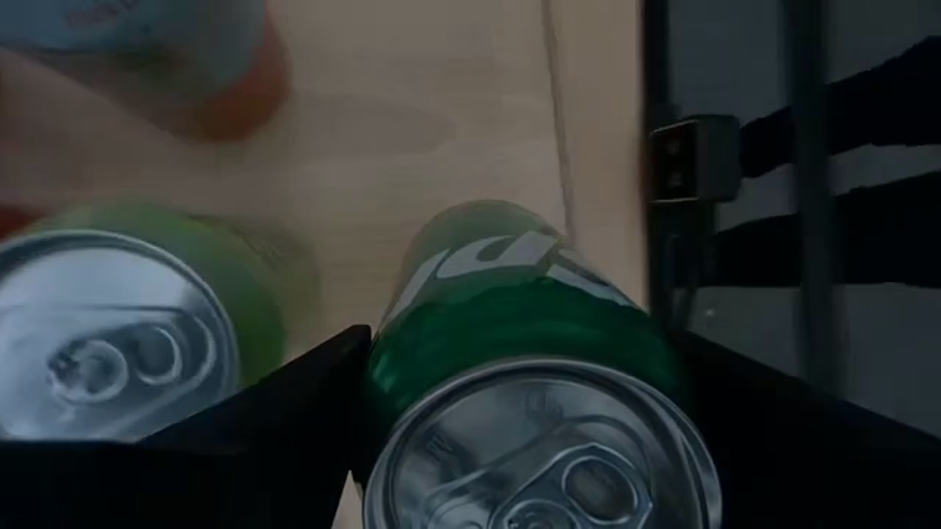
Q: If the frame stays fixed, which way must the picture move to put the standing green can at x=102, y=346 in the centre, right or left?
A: right
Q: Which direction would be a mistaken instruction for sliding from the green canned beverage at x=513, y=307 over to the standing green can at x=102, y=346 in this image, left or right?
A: right
